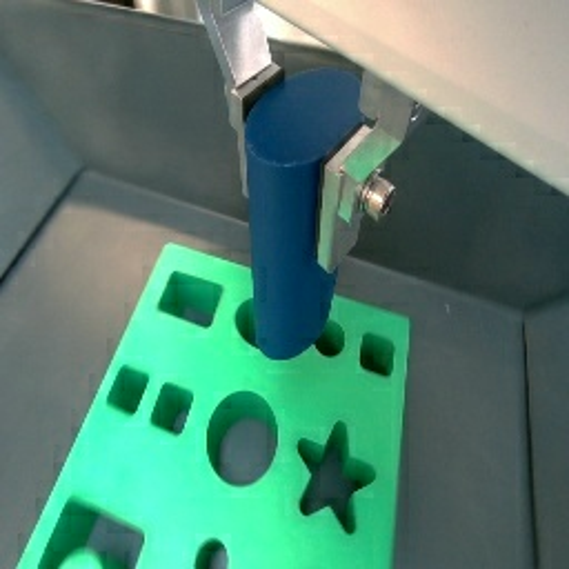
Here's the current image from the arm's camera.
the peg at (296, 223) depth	12.2cm
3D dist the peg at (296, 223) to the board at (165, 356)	20.0cm
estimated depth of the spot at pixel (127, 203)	42.9cm
